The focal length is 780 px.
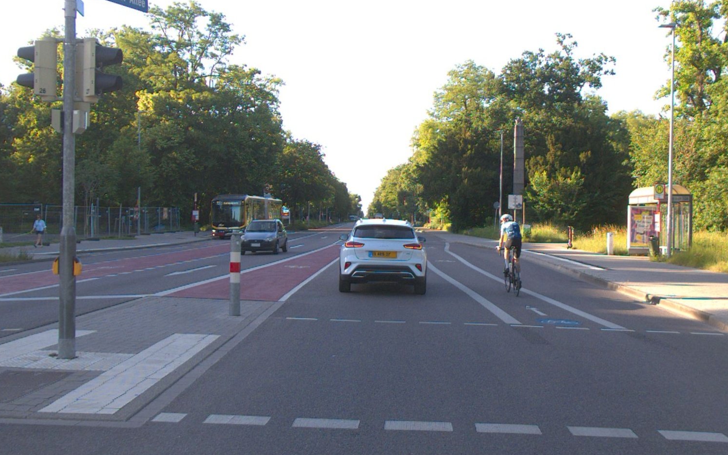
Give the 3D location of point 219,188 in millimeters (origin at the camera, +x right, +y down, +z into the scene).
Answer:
(-14521, -3711, 79551)

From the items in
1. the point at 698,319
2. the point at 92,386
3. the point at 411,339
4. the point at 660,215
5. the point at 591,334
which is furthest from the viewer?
the point at 660,215

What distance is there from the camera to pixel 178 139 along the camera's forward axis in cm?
7176

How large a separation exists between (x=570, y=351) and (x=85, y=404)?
547 cm

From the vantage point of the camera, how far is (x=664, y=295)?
15.8 metres

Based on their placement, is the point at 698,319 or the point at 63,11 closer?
the point at 63,11

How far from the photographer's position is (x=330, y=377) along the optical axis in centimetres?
768

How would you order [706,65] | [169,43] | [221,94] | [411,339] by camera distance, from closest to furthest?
[411,339]
[706,65]
[169,43]
[221,94]

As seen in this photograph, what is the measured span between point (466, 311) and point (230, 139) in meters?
65.6

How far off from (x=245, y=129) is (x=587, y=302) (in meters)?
64.6

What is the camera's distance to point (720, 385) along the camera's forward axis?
7596mm

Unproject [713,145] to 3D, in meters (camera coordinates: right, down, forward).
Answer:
(20.24, -4.49, 44.56)

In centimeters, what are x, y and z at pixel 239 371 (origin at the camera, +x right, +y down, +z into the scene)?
(-123, 136, 784)

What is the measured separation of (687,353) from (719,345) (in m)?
0.63

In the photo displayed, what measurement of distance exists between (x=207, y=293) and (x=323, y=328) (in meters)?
4.88

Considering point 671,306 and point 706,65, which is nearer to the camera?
point 671,306

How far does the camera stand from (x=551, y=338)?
34.1 feet

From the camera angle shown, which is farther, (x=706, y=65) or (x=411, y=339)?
(x=706, y=65)

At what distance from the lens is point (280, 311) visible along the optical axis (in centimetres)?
1279

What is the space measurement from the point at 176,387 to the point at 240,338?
9.57 feet

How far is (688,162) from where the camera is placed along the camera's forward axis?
158ft

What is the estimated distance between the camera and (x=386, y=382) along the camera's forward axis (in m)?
7.37

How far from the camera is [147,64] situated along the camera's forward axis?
245ft
